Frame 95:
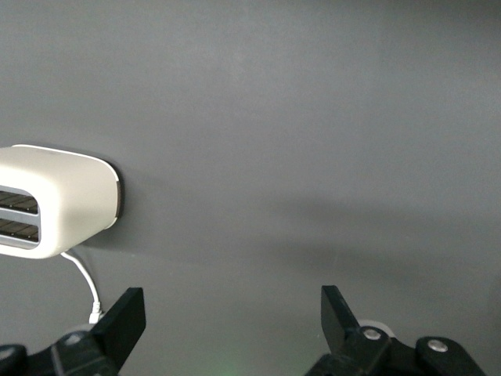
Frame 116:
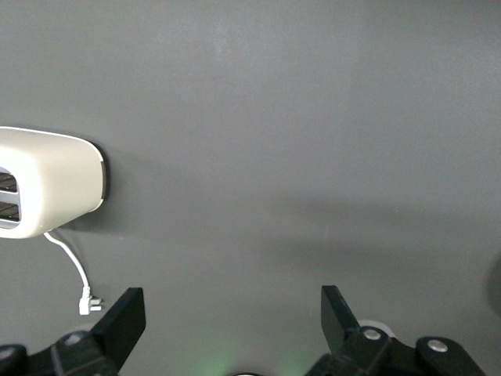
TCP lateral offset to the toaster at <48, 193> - Left 10.5 inches.
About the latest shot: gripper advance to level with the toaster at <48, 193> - 9.7 inches.
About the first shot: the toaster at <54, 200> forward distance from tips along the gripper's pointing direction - 9.3 inches.
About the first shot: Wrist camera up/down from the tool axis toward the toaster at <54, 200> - Up.
